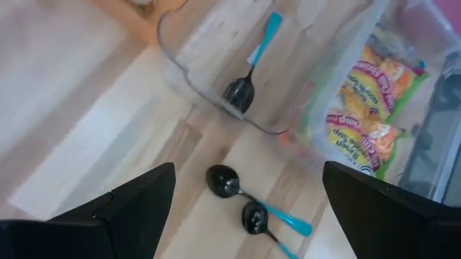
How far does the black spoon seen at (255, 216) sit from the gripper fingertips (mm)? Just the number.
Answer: 227
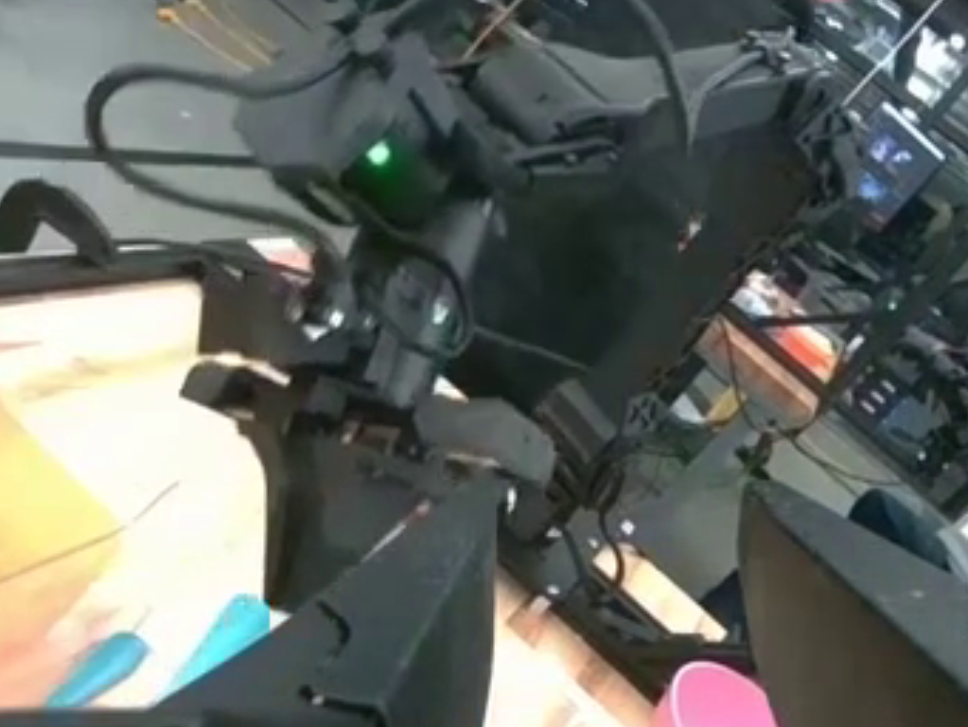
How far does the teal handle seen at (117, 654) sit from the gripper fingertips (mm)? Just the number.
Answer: 449
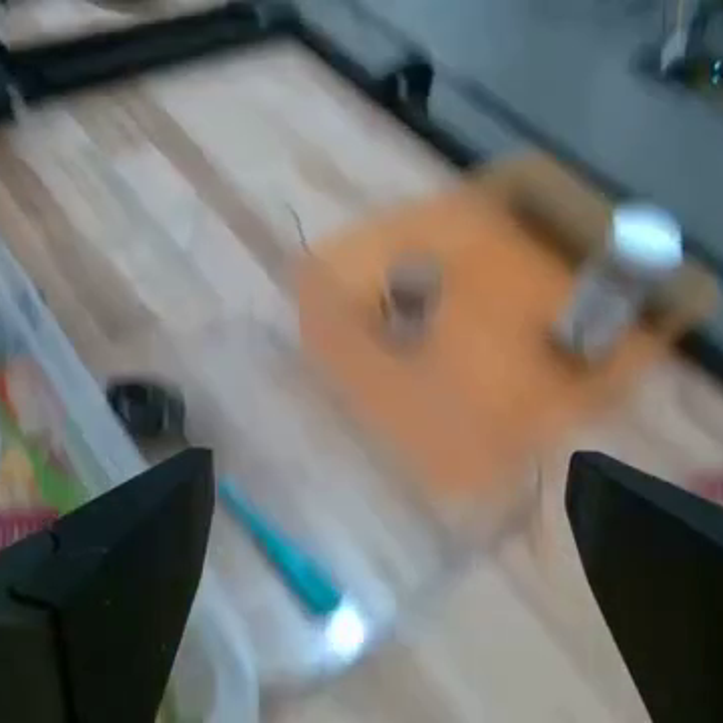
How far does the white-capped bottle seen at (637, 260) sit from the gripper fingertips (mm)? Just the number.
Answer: 364
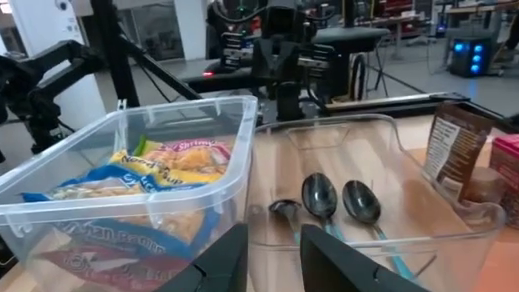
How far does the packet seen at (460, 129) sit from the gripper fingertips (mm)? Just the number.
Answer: 299
